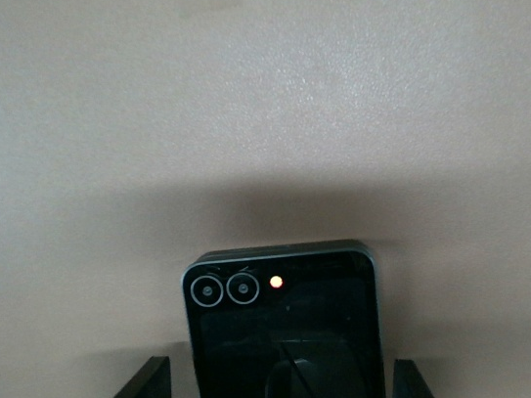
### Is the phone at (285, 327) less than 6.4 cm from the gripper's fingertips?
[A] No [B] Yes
B

